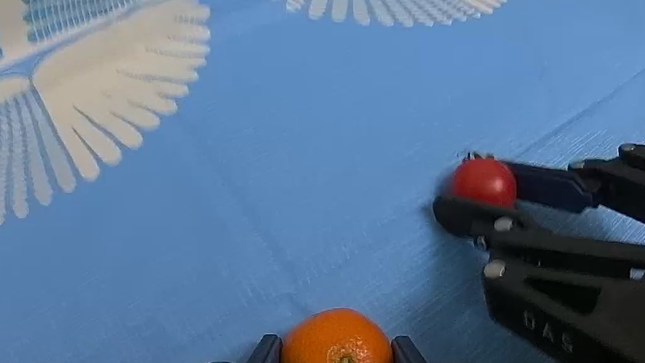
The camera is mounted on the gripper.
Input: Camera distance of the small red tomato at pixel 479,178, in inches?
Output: About 7.5 in.
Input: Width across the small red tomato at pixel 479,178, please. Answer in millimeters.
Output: Maybe 28 mm.
